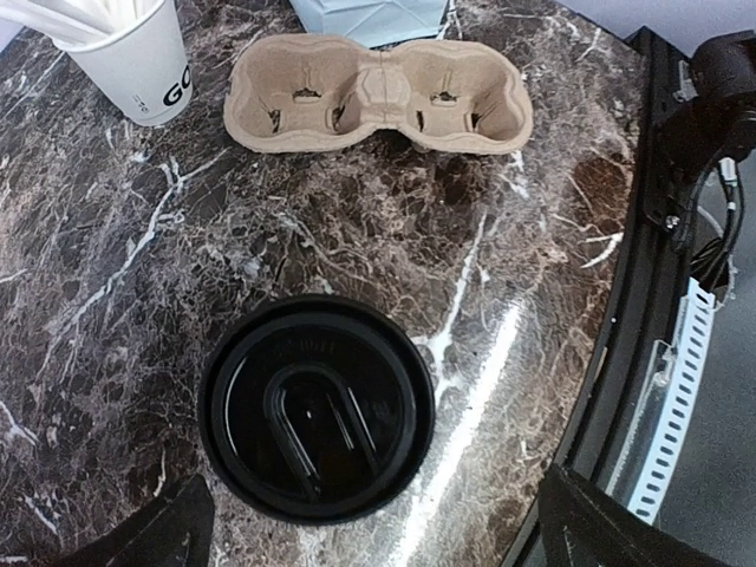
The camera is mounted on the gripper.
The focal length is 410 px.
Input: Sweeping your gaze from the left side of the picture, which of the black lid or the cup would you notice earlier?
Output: the cup
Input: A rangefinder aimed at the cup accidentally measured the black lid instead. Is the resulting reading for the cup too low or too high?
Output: too low
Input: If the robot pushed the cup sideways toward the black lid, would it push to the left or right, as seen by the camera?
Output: right
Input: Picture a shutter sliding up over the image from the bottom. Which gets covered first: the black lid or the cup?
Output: the black lid
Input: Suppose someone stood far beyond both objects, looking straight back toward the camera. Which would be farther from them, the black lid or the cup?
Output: the black lid
